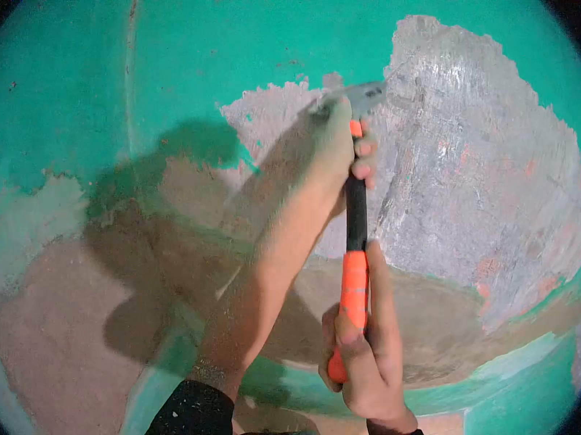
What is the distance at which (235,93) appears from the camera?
0.28m

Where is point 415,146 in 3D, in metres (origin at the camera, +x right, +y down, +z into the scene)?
(0.175, -0.100, 0.267)

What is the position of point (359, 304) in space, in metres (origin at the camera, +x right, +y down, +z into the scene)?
(0.056, 0.070, 0.165)

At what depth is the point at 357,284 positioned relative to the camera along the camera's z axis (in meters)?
0.17

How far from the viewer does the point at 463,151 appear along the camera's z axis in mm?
245

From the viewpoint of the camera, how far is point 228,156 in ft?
1.09

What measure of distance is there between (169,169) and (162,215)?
11.9 centimetres

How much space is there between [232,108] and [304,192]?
190 mm

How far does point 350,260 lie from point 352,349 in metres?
0.07

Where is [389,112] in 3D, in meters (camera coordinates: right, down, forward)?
(0.131, -0.140, 0.252)

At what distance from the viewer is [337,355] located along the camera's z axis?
0.485 ft

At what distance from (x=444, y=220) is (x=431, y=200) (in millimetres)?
50

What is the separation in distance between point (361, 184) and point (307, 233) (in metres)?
0.07

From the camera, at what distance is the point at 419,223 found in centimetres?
32.5

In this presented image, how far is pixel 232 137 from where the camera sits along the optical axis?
314 mm

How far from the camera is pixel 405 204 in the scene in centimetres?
31.5

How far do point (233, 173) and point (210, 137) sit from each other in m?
0.07

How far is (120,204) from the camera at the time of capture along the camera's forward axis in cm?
36.0
